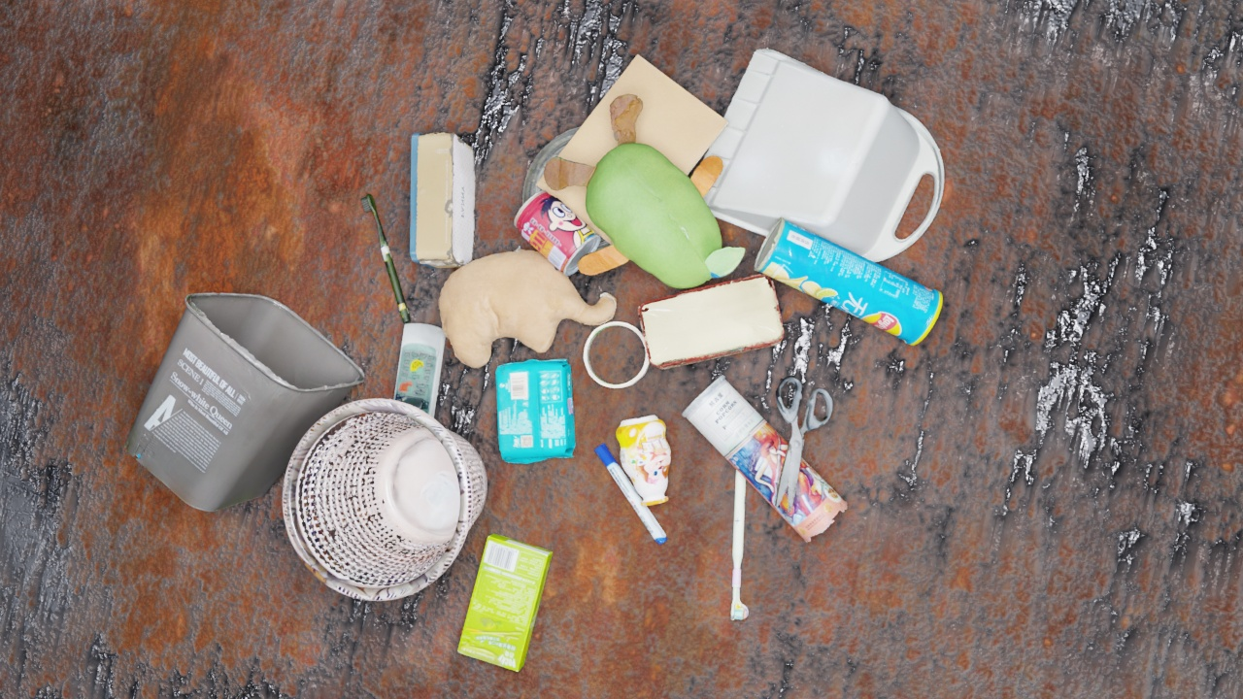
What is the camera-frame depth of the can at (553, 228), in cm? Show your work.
Edges: (524, 202), (583, 257)
Actual size across the line of sight ≈ 10.0 cm
Apparent size = √((583 - 524)² + (257 - 202)²) = 81 px
Focal length ≈ 890 px
Distance = focal length × actual size / apparent size = 890 × 10.0 / 81 = 109.9 cm
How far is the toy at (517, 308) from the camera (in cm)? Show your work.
Edges: (445, 336), (614, 296)
Actual size across the line of sight ≈ 22.1 cm
Apparent size = √((614 - 445)² + (336 - 296)²) = 174 px
Distance = focal length × actual size / apparent size = 890 × 22.1 / 174 = 113.0 cm
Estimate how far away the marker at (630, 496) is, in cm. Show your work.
Edges: (599, 445), (663, 542)
Actual size across the line of sight ≈ 14.9 cm
Apparent size = √((663 - 599)² + (542 - 445)²) = 116 px
Distance = focal length × actual size / apparent size = 890 × 14.9 / 116 = 114.3 cm
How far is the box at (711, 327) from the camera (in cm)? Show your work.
Edges: (644, 339), (779, 308)
Actual size across the line of sight ≈ 17.1 cm
Apparent size = √((779 - 644)² + (339 - 308)²) = 139 px
Distance = focal length × actual size / apparent size = 890 × 17.1 / 139 = 109.5 cm
